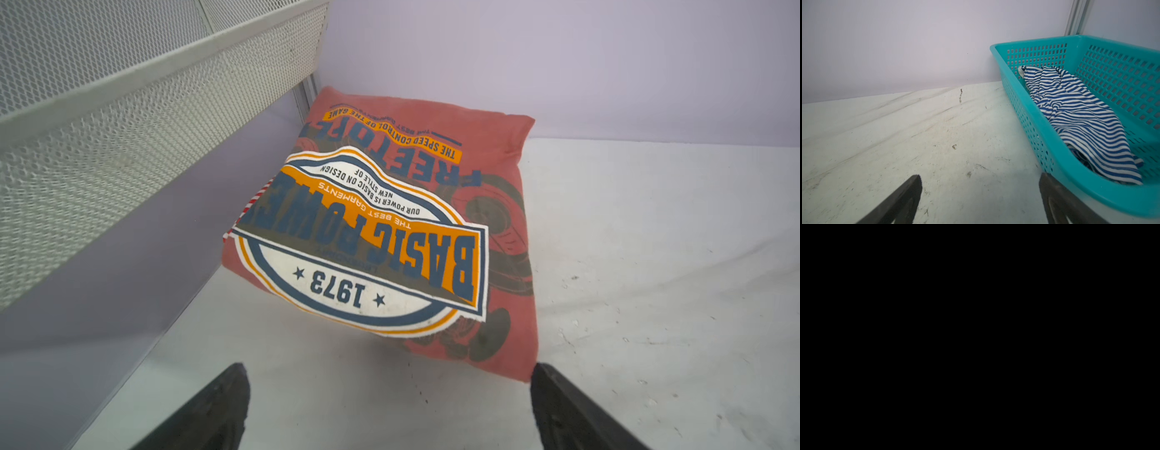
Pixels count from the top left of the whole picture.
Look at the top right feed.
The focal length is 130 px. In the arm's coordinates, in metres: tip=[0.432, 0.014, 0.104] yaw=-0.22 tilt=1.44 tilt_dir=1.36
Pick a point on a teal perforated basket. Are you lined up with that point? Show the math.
Teal perforated basket: at (1034, 42)
Going straight down, the gripper lands at: (985, 222)
Gap right in the image ≈ 0.152 m
Gap up in the image ≈ 0.315 m
Image right, in the arm's axes = (cos(yaw), sin(yaw)) = (cos(-0.22), sin(-0.22)) = (0.976, -0.218)
Image up, in the arm's axes = (-sin(yaw), cos(yaw)) = (0.218, 0.976)
Move = gap right × image right + gap up × image up = 0.152 × (0.976, -0.218) + 0.315 × (0.218, 0.976) = (0.217, 0.274) m
Goal = tip + move = (0.432, 0.014) + (0.217, 0.274) = (0.649, 0.288) m
Length of the move = √(0.217² + 0.274²) = 0.350 m
Lined up (within 0.02 m)? 0.350 ≥ 0.02, so no
